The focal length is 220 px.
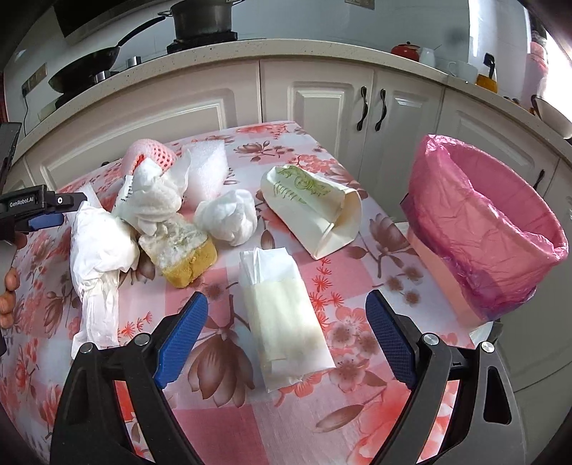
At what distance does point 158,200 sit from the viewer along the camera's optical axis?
0.498ft

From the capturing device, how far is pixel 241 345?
13.7cm

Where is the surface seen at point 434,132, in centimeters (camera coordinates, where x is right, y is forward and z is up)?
(52.1, 58.6, 36.7)

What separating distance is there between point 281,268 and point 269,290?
0.78 inches

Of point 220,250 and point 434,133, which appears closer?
point 220,250

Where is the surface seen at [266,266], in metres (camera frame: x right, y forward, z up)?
(-0.014, 0.152, -0.021)

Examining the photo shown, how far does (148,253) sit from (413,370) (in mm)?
195

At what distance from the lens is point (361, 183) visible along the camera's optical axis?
691mm

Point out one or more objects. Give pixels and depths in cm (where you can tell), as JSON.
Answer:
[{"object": "pink-lined bin", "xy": [465, 250], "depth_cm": 15.4}, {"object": "yellow sponge", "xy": [186, 254], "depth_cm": 15.6}, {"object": "printed paper bag", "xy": [311, 207], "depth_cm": 19.5}, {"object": "pot", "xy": [203, 17]}, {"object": "tissue ball", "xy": [228, 218], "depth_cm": 16.5}, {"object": "flat white paper packet", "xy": [282, 314], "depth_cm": 12.9}]

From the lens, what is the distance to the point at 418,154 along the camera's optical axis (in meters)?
0.23

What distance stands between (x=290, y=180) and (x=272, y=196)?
2.3 cm

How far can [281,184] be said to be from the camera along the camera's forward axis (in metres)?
0.21

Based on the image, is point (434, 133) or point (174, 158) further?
point (434, 133)

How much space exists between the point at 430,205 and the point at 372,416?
0.20 metres

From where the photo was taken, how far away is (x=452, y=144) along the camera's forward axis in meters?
0.24

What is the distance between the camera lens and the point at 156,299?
0.517 ft

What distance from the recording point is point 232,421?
0.324ft
